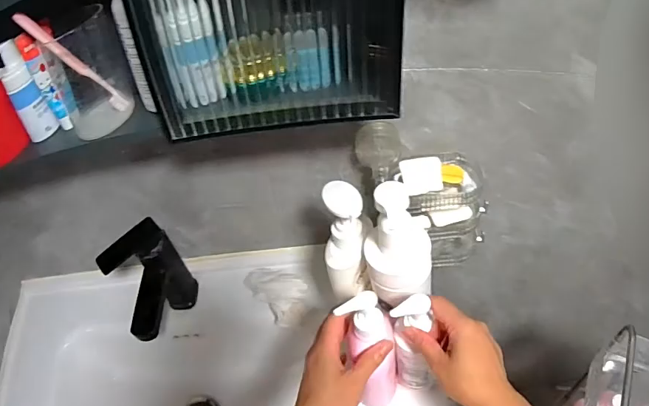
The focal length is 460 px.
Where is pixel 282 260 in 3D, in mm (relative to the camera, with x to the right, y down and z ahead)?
(-69, 91, 732)

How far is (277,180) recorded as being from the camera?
2.124ft

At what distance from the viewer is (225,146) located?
0.63 m

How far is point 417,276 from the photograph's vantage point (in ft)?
1.64

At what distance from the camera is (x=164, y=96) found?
1.361 feet

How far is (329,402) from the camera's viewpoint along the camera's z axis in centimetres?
41.0

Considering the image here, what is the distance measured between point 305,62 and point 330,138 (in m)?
0.20

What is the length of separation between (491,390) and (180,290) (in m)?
0.49

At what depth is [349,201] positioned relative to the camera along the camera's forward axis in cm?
48.3

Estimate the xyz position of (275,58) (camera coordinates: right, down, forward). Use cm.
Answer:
(-4.8, -13.1, 40.0)

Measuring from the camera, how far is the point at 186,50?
0.39 meters

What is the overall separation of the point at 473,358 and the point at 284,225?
1.247 feet

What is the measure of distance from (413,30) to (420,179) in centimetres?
19.4

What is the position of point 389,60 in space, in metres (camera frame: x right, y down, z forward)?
(0.053, -0.129, 0.393)

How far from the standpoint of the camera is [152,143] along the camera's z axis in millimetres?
640

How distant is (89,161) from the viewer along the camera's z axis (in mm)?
692
